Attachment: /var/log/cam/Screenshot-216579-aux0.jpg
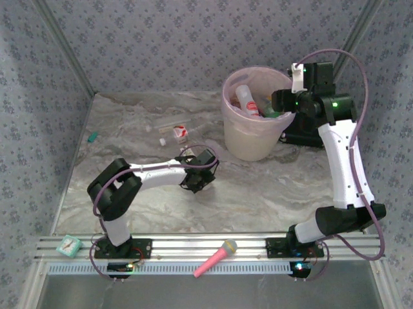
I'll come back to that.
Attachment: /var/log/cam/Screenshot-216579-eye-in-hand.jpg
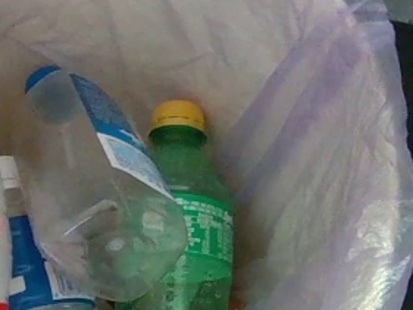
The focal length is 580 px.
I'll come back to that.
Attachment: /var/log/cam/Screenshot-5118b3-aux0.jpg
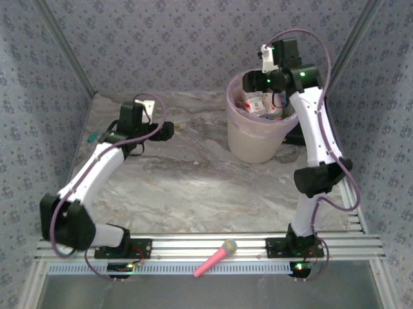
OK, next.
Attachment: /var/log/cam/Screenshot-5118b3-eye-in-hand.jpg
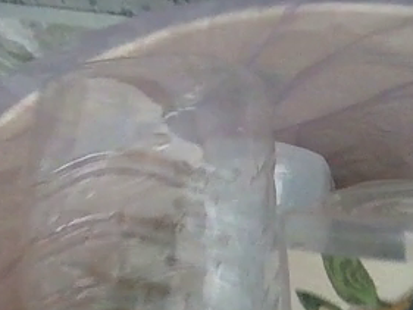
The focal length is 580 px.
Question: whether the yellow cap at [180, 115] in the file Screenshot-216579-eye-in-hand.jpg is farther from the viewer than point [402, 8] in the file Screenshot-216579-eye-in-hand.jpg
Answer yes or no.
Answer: no

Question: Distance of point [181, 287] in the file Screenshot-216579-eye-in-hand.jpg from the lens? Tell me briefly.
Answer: Approximately 26.3 centimeters.

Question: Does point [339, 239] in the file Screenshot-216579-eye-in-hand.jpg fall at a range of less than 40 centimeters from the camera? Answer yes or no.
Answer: yes

